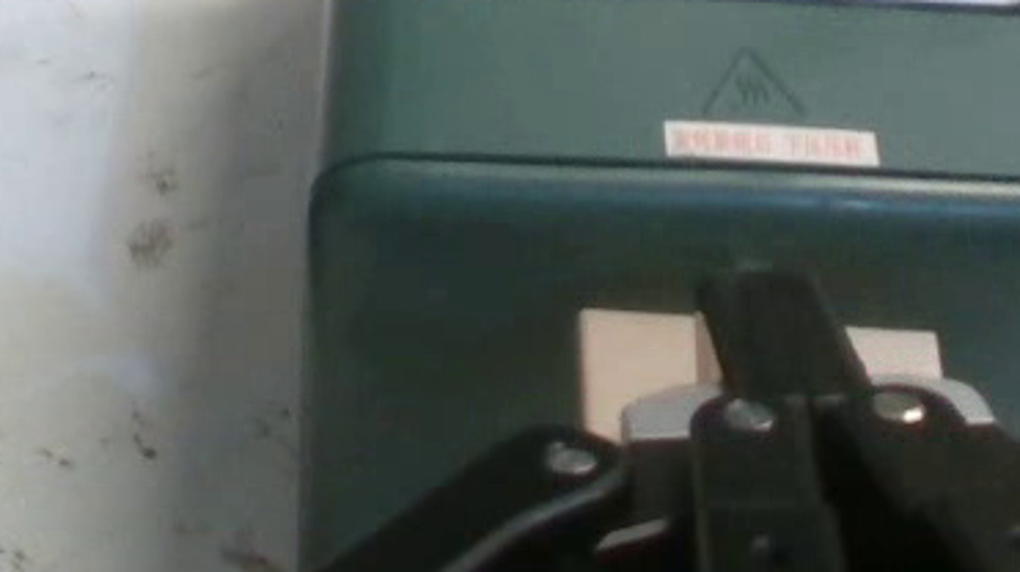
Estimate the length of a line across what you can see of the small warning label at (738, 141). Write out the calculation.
True size ≈ 3.0 cm
Edge pixels: (663, 138), (877, 149)
Size in the image = √((877 − 663)² + (149 − 138)²) = 214 px
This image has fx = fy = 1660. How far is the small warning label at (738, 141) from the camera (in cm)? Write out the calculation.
Depth = focal length × true size / size in the image = 1660 × 3.0 / 214 = 23.3 cm
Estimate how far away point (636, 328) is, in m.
0.229
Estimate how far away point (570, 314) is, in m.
0.240
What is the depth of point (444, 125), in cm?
23.0
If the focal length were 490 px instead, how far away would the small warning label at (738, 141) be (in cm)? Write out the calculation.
Depth = focal length × true size / size in the image = 490 × 3.0 / 214 = 6.9 cm
